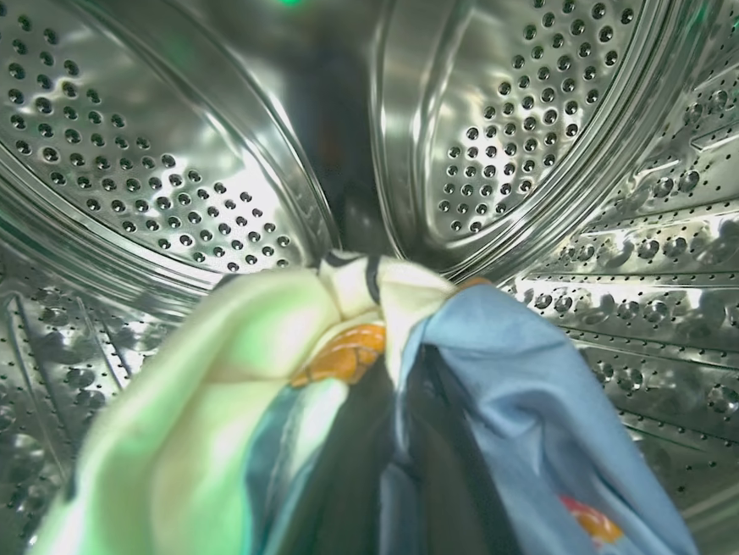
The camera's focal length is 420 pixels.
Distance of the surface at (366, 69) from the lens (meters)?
Depth: 0.255 meters.
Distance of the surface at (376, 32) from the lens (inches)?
It's roughly 9.5 inches from the lens.
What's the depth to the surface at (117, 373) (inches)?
Around 11.6 inches.
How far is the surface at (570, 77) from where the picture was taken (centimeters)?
I'd say 28.6 centimeters.
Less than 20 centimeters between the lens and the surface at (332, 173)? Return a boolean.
false
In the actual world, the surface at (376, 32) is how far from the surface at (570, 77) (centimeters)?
Approximately 15.0 centimeters.
